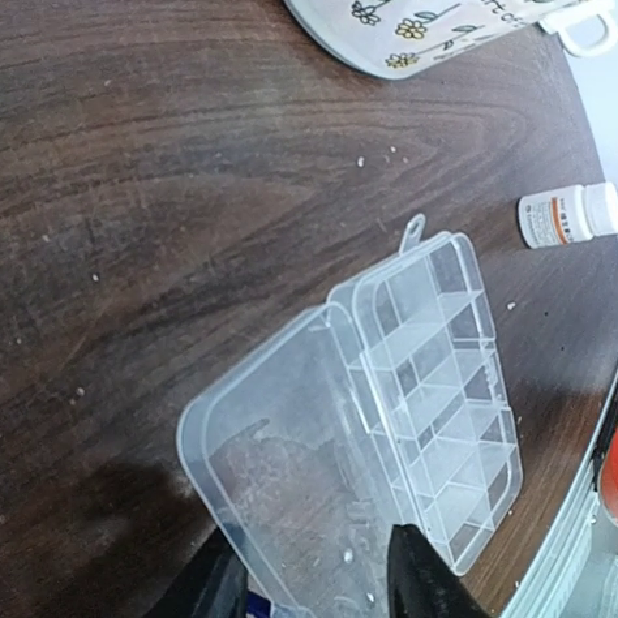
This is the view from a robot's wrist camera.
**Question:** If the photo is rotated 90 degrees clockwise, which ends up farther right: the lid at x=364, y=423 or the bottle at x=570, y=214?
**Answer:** The bottle.

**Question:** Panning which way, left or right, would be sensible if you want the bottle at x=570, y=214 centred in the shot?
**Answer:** Right.

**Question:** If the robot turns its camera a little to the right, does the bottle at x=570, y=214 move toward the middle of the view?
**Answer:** Yes.

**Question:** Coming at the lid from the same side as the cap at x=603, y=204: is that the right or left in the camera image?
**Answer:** Right.

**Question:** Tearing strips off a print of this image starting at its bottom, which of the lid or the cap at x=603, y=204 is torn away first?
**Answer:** The lid.

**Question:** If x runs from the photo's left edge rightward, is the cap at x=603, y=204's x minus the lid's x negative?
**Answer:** No.

